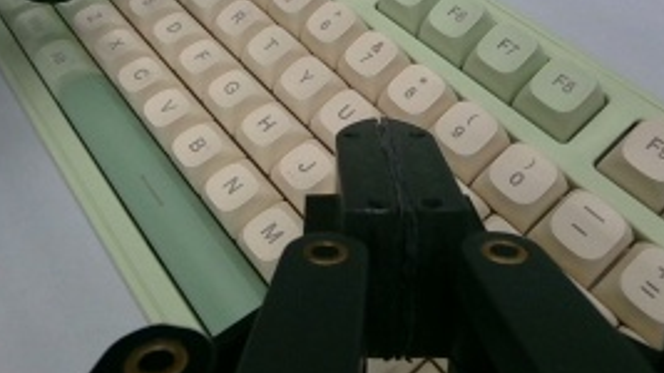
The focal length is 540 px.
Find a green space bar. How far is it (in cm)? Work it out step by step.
Location: (202, 259)
Opposite edges: (131, 213), (182, 178)
Size in pixels = √((182 - 131)² + (213 - 178)²) = 62 px
Physical size ≈ 1.7 cm
Distance = focal length × physical size / size in pixels = 540 × 1.7 / 62 = 14.8 cm
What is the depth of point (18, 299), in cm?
17.3
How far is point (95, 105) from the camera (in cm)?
17.8
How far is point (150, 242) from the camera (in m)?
0.15
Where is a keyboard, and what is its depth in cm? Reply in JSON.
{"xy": [262, 26], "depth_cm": 18.3}
